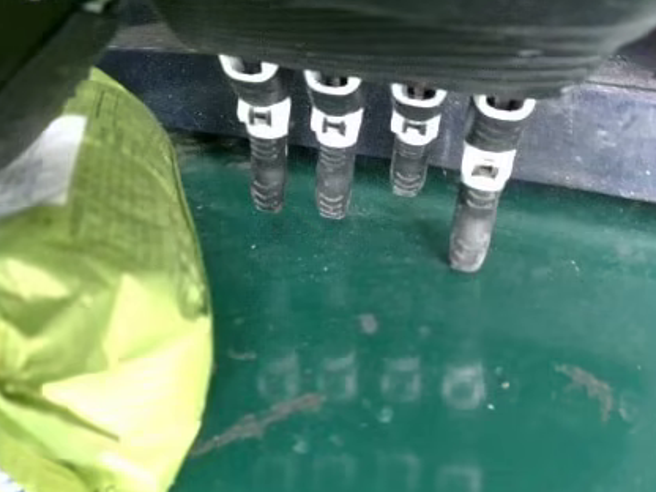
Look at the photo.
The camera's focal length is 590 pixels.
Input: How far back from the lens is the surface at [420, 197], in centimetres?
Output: 19.6 centimetres
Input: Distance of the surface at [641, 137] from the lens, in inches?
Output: 6.8 inches
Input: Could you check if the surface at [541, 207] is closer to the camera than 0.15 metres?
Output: No
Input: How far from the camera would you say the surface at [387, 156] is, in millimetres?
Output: 217 millimetres
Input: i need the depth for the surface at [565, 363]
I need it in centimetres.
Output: 13.0 centimetres
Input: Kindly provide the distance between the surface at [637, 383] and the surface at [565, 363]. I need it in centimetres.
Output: 1.8 centimetres
